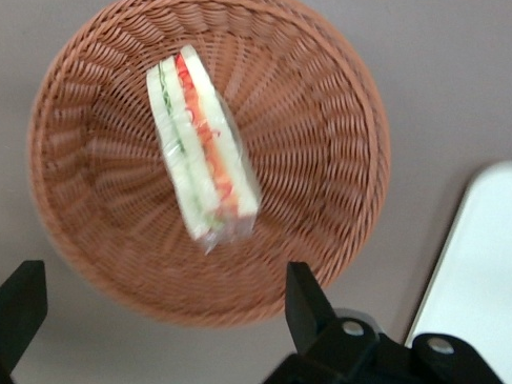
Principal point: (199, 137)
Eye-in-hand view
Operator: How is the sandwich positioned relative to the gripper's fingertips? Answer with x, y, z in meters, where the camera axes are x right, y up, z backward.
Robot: (0.013, 0.044, -0.116)
